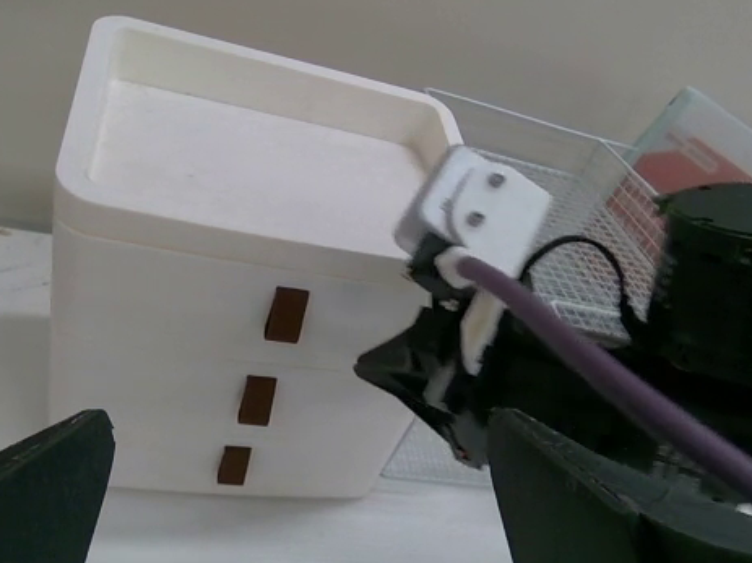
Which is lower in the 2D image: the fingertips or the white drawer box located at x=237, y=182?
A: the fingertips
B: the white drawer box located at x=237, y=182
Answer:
A
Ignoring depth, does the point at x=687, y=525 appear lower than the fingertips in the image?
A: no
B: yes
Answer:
B
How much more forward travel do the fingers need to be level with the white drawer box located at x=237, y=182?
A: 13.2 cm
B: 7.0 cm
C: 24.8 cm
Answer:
C
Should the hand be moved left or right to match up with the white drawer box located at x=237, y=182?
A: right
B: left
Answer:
B
